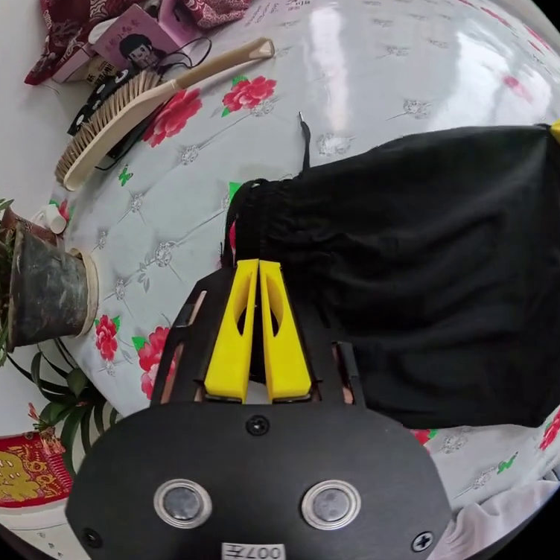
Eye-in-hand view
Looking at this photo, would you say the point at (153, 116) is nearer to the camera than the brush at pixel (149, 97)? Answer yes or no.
no
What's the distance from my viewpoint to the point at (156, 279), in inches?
9.6 inches
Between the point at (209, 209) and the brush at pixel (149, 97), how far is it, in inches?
10.1 inches
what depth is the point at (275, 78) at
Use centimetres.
21.2 centimetres
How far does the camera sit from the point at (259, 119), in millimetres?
214 millimetres
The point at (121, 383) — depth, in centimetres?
25.5 centimetres
